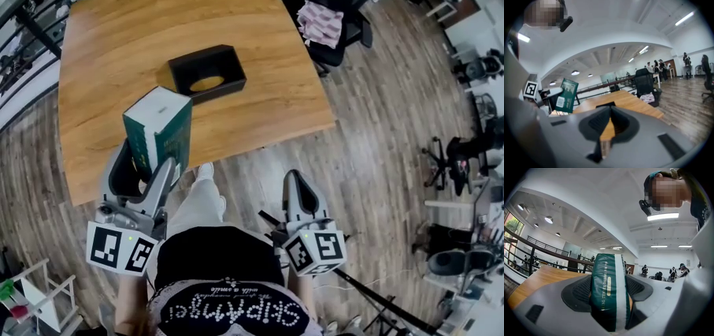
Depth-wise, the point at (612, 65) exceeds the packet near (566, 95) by 6.7 metres.
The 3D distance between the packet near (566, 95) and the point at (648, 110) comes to 0.6 metres.
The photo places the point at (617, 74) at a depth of 7.0 metres.
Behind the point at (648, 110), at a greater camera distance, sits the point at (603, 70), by 6.6 metres.
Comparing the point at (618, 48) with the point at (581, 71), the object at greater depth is the point at (581, 71).
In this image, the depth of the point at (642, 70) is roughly 1.1 metres.
